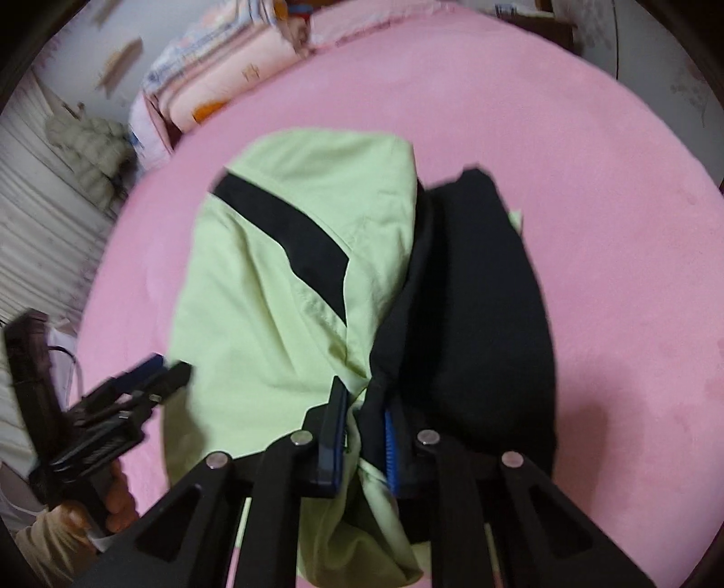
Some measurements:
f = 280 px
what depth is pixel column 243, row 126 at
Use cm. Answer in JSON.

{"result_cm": 56.2}

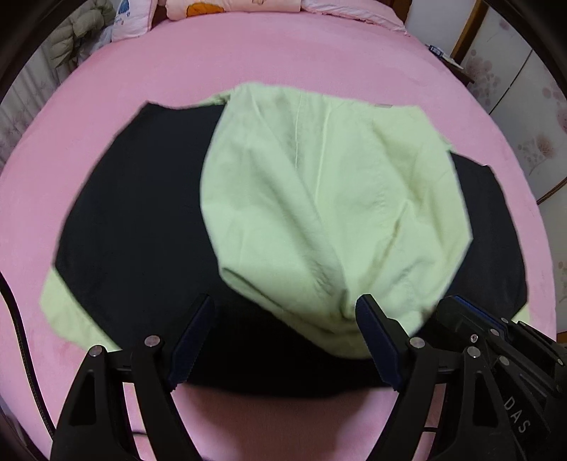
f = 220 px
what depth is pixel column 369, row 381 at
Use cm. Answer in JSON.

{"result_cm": 12.8}

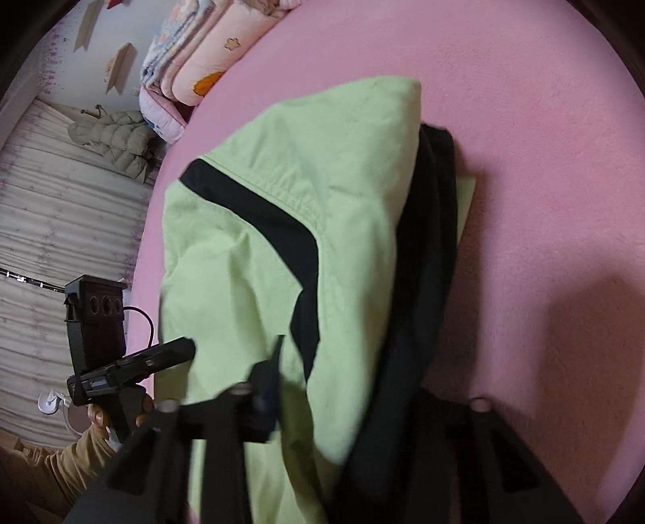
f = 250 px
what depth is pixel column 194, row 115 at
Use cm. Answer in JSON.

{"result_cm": 85.1}

